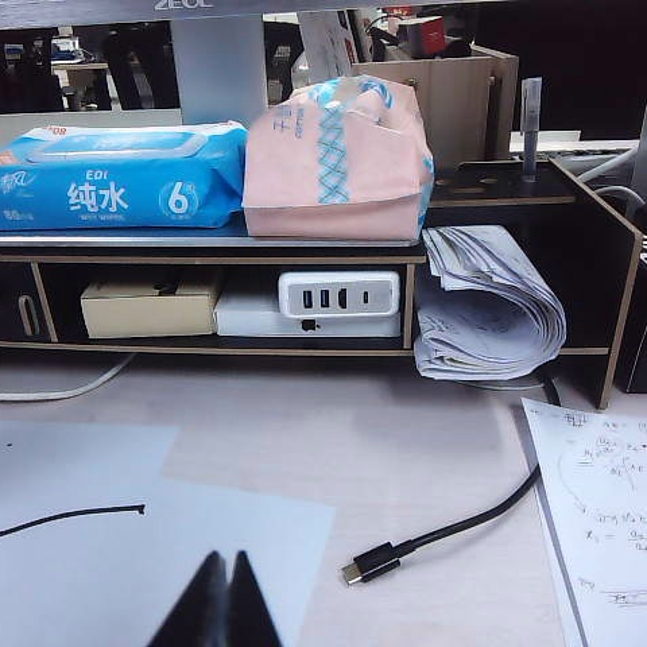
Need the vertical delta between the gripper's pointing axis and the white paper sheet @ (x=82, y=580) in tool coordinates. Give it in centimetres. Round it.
Down 18 cm.
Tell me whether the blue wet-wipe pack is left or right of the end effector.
Left.
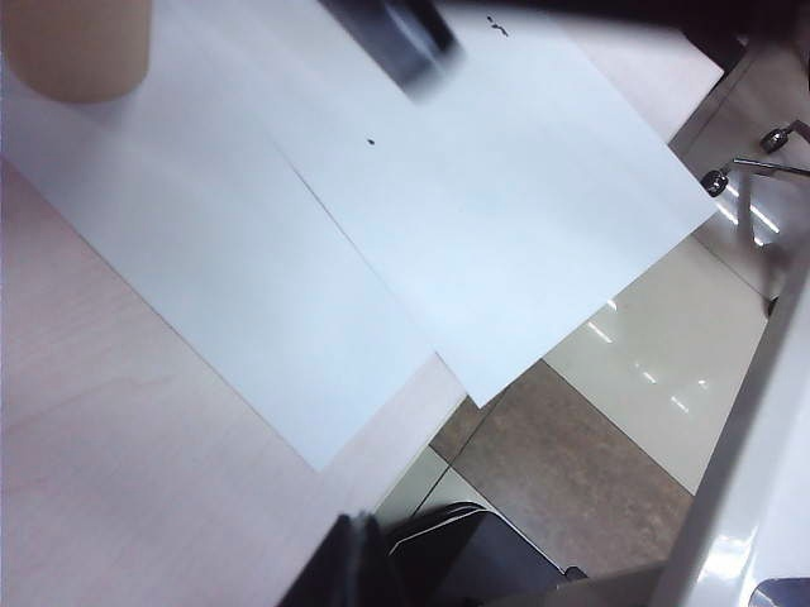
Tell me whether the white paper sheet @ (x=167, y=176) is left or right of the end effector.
Left.
